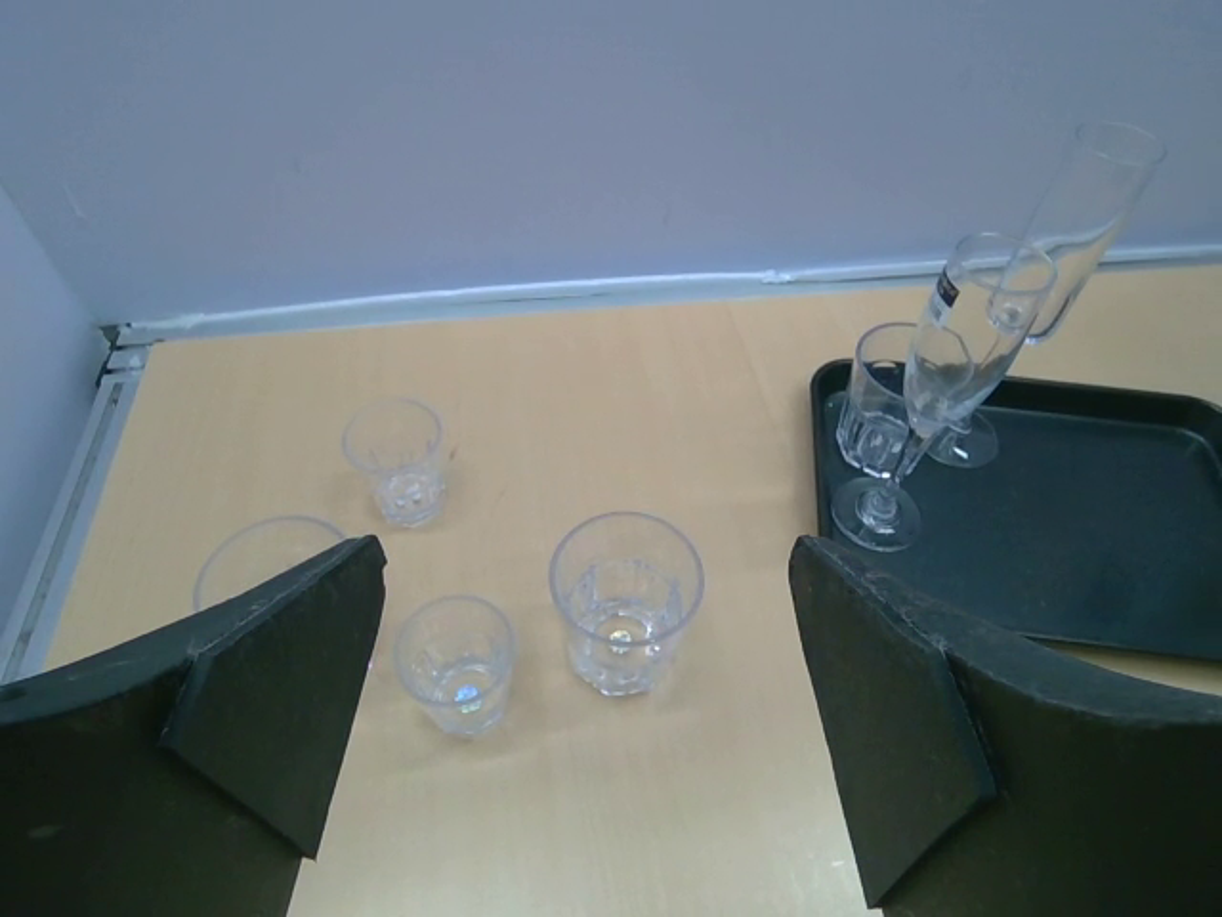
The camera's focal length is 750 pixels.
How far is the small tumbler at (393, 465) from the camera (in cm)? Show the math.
True size ≈ 8.5 cm
Endpoints: (391, 399), (396, 524)
Apparent size = √((396 − 391)² + (524 − 399)²) = 125 px
Depth = focal length × true size / apparent size = 750 × 8.5 / 125 = 51.0 cm
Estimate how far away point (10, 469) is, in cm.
53.2
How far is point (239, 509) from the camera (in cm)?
53.0
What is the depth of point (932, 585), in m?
0.506
